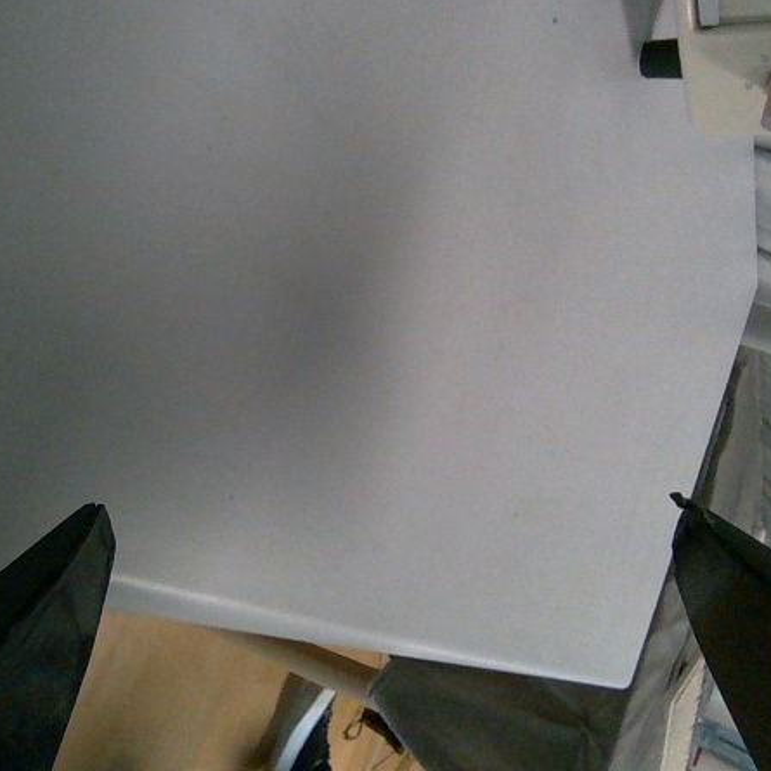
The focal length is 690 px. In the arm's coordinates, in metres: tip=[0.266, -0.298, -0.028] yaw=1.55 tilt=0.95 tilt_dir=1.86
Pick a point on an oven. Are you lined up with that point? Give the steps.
Oven: at (725, 78)
Going straight down, the gripper lands at: (118, 420)
Gap right in the image ≈ 0.279 m
Gap up in the image ≈ 0.092 m
Image right, in the arm's axes = (cos(yaw), sin(yaw)) = (cos(1.55), sin(1.55)) = (0.021, 1.000)
Image up, in the arm's axes = (-sin(yaw), cos(yaw)) = (-1.000, 0.021)
Move = gap right * image right + gap up * image up = 0.279 * (0.021, 1.000) + 0.092 * (-1.000, 0.021) = (-0.086, 0.281) m
Goal = tip + move = (0.266, -0.298) + (-0.086, 0.281) = (0.180, -0.017) m
Distance to move = sqrt((-0.086)^2 + 0.281^2) = 0.294 m
Lined up (within 0.02 m)? 0.294 >= 0.02, so no
